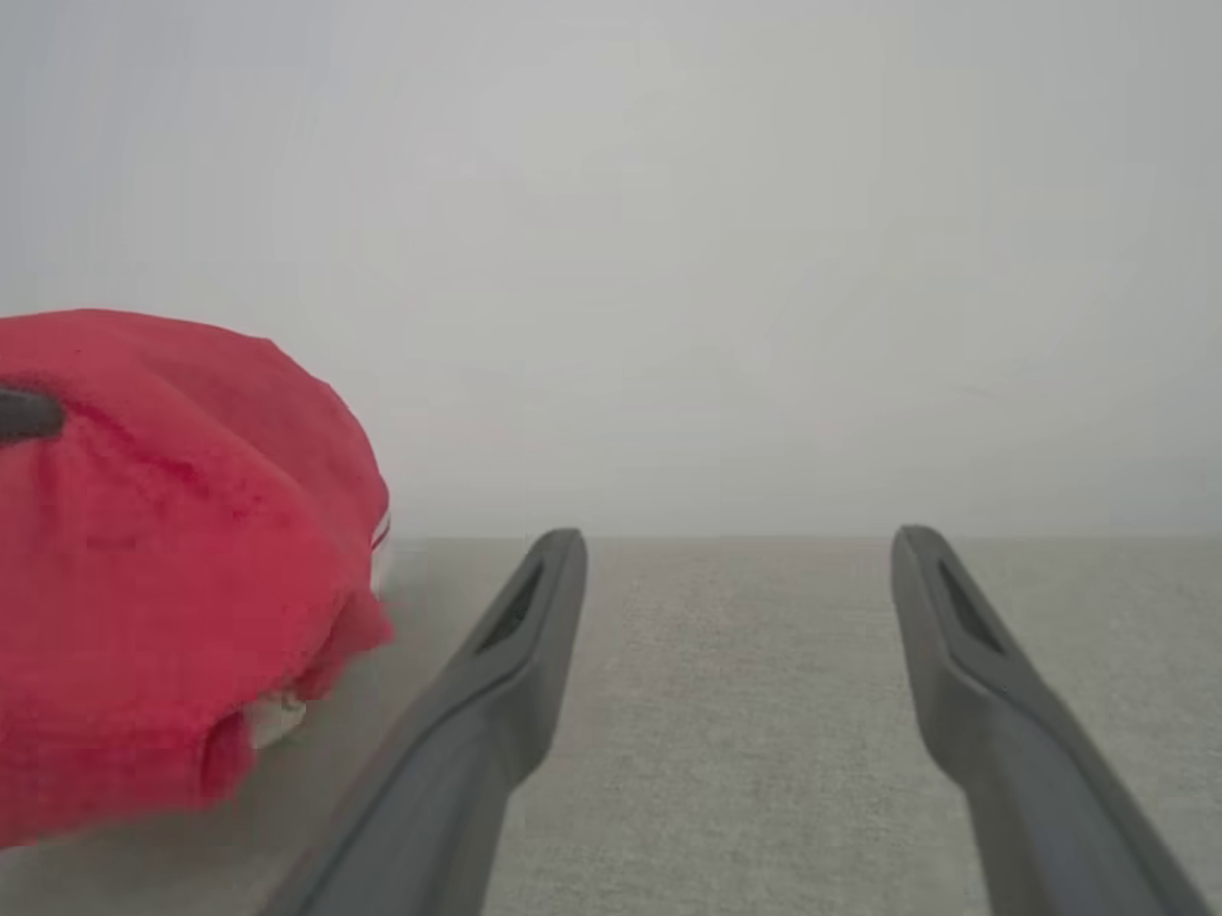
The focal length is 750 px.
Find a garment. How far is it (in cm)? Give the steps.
Location: (134, 592)
Opposite edges: (101, 310), (168, 808)
Size in pixels = sqrt((168 - 101)**2 + (808 - 310)**2) = 502 px
Actual size ~ 14.0 cm
Distance = focal length * actual size / size in pixels = 750 * 14.0 / 502 = 20.9 cm
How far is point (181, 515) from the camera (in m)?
0.205
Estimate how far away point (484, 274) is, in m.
0.500
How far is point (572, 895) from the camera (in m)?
0.216
